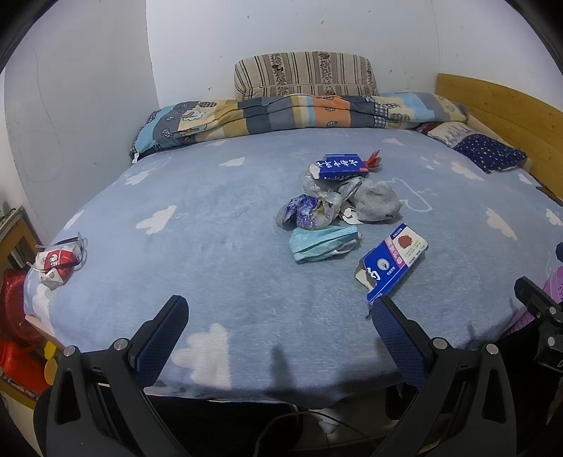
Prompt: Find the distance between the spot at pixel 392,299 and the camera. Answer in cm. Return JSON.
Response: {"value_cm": 21.5}

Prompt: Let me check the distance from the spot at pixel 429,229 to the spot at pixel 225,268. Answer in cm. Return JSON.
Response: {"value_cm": 31.6}

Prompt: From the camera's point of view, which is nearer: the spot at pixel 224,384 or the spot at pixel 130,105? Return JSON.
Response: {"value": "spot at pixel 224,384"}

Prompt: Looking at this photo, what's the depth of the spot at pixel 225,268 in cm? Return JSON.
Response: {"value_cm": 27.2}

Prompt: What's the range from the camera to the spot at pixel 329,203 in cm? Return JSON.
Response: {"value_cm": 29.0}

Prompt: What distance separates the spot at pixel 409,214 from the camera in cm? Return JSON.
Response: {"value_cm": 32.6}

